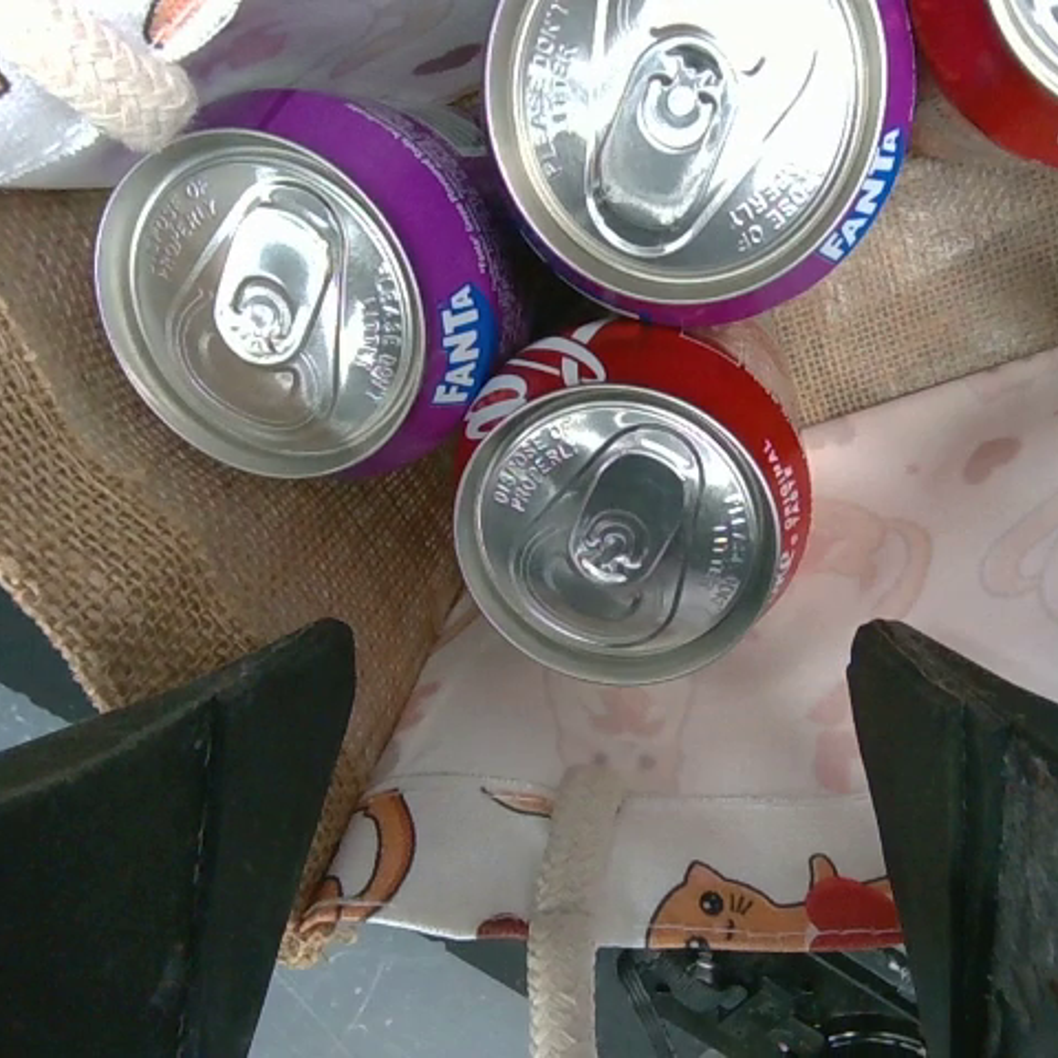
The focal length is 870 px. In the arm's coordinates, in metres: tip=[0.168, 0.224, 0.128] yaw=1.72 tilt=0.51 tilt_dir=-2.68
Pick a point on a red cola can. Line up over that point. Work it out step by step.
Red cola can: at (631, 525)
Where the gripper would land: (602, 634)
Offset right in the image ≈ 0.005 m
Offset up in the image ≈ 0.020 m
Image right, in the arm's axes = (cos(yaw), sin(yaw)) = (cos(1.72), sin(1.72)) = (-0.149, 0.989)
Image up, in the arm's axes = (-sin(yaw), cos(yaw)) = (-0.989, -0.149)
Move = offset right × image right + offset up × image up = 0.005 × (-0.149, 0.989) + 0.020 × (-0.989, -0.149) = (-0.021, 0.002) m
New position = tip + move = (0.168, 0.224) + (-0.021, 0.002) = (0.147, 0.226) m
Distance to move = √((-0.021)² + 0.002²) = 0.021 m
Lined up before the move (within 0.02 m)? 0.021 ≥ 0.02, so no
